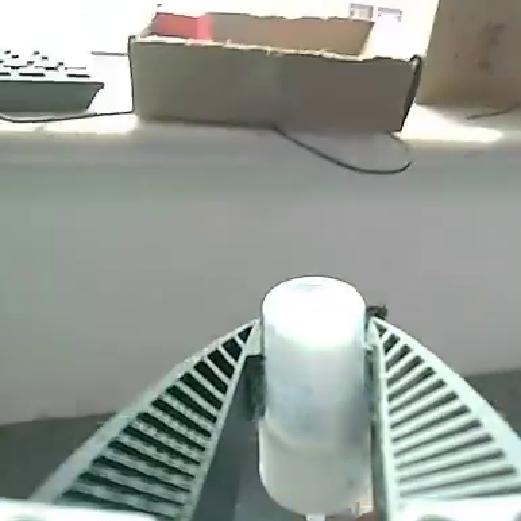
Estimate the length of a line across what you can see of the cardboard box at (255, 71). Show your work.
Physical size ≈ 22.1 cm
Endpoints: (130, 65), (415, 79)
Size in pixels = √((415 - 130)² + (79 - 65)²) = 285 px
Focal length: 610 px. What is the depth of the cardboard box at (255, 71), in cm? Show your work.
Depth = focal length × physical size / size in pixels = 610 × 22.1 / 285 = 47.3 cm
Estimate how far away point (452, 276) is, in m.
0.569
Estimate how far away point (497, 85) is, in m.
0.637
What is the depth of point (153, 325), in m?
0.508
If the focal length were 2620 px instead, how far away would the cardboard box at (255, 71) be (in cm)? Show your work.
Depth = focal length × physical size / size in pixels = 2620 × 22.1 / 285 = 203.2 cm
